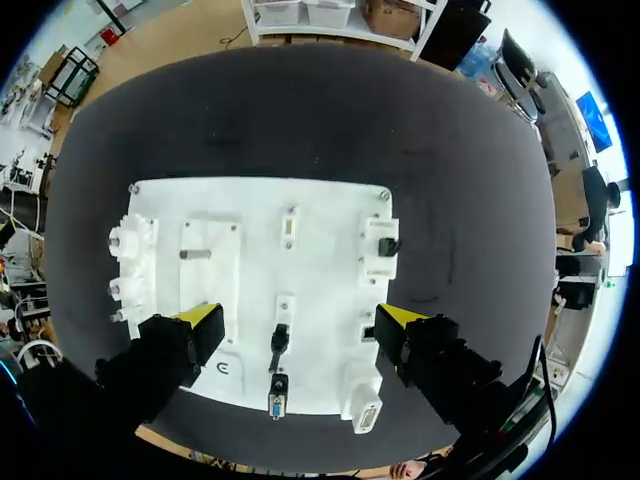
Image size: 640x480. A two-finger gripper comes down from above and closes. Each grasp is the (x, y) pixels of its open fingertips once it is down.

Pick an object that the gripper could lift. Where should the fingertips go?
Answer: [[270, 230], [310, 229]]

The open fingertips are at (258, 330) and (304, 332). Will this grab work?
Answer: Yes

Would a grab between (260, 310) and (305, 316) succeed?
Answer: No

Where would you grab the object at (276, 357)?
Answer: [[261, 340], [299, 345]]

